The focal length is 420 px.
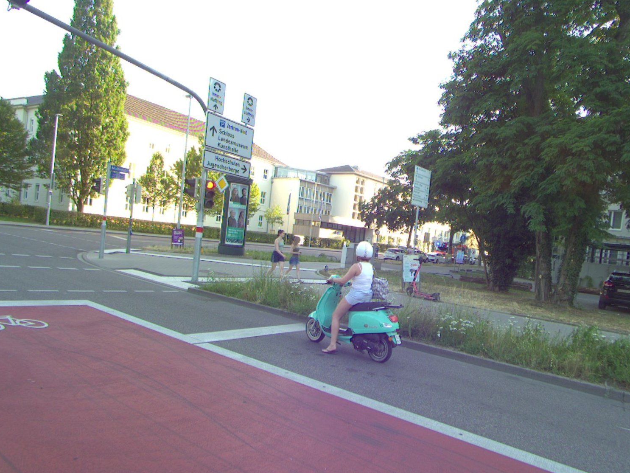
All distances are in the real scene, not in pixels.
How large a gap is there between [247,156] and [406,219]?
25263 millimetres

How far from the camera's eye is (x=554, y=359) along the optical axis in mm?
6234

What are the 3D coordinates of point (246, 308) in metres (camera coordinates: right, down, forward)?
(-1.58, 1.61, 9.91)

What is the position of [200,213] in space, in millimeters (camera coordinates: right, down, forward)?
(-13889, -2662, 52675)

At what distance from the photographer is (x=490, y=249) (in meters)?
19.7

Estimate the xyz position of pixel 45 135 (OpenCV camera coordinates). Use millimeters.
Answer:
(-23645, -8503, 39573)

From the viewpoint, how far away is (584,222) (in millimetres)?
14075

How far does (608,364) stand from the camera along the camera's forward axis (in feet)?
19.9

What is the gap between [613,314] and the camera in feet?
49.1

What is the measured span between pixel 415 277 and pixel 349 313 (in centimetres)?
688

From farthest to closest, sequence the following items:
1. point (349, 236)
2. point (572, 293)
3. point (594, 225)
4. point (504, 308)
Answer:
point (349, 236) → point (572, 293) → point (594, 225) → point (504, 308)

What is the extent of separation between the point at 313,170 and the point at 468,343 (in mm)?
73297

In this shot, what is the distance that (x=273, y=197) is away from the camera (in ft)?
255

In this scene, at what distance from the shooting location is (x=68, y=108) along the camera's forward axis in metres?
39.4

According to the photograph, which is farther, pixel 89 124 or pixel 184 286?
pixel 89 124

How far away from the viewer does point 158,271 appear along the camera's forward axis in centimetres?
1458

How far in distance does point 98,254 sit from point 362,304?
52.1 ft

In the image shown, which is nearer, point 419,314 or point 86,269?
point 419,314

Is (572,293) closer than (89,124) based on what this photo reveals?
Yes

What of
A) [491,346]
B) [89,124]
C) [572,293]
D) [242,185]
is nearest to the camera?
[491,346]

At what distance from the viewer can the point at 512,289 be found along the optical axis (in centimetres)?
2231

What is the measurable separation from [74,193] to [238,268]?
103ft

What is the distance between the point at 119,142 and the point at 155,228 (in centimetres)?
828
